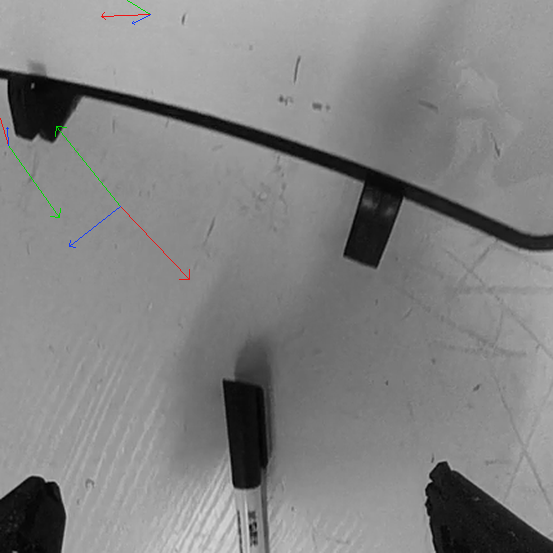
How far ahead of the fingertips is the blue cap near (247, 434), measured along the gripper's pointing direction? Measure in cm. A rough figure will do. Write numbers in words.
Six centimetres.

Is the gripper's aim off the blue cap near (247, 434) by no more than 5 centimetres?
Yes.

